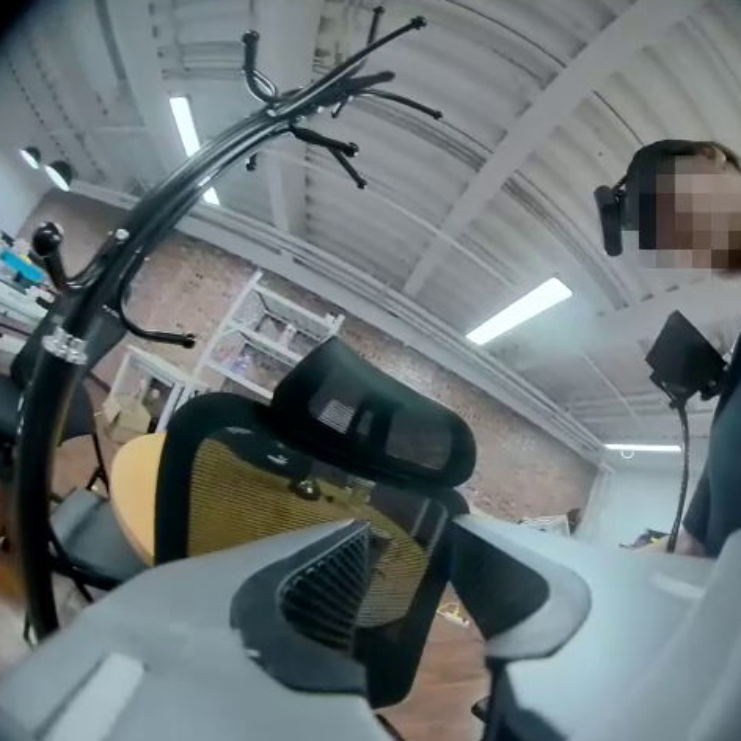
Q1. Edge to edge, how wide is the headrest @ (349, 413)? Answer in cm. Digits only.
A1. 16.8

